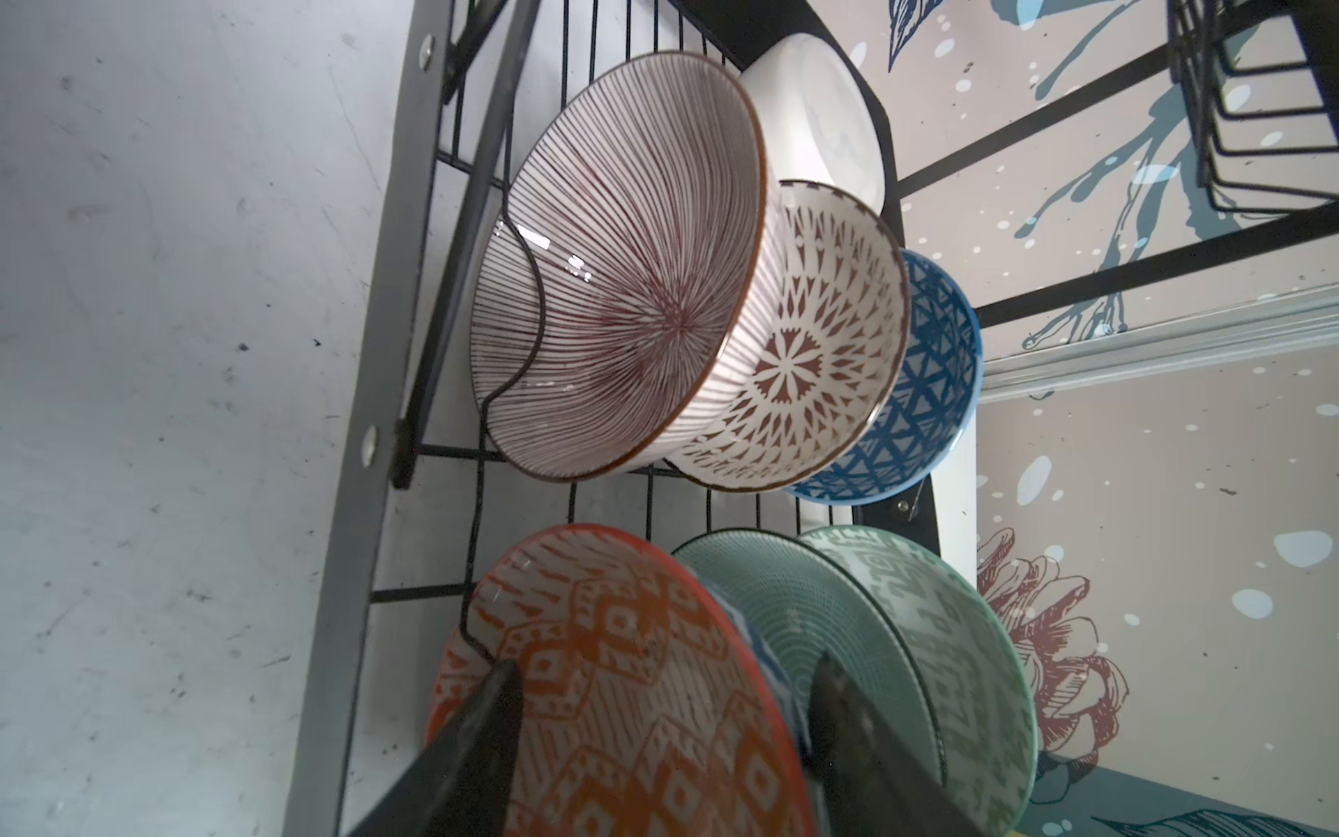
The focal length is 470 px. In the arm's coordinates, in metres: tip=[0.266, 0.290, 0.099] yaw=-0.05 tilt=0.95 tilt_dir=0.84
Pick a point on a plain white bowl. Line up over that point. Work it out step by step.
Plain white bowl: at (811, 109)
Going straight down, the gripper lands at: (662, 681)
Offset right in the image ≈ 0.112 m
Offset up in the image ≈ 0.209 m
Image right, in the arm's axes = (cos(yaw), sin(yaw)) = (cos(-0.05), sin(-0.05)) = (0.999, -0.050)
Image up, in the arm's axes = (-sin(yaw), cos(yaw)) = (0.050, 0.999)
Move = offset right × image right + offset up × image up = 0.112 × (0.999, -0.050) + 0.209 × (0.050, 0.999) = (0.122, 0.203) m
Goal = tip + move = (0.266, 0.290) + (0.122, 0.203) = (0.388, 0.493) m
Distance to move = √(0.122² + 0.203²) = 0.237 m
Lined up before the move (within 0.02 m)? 0.237 ≥ 0.02, so no
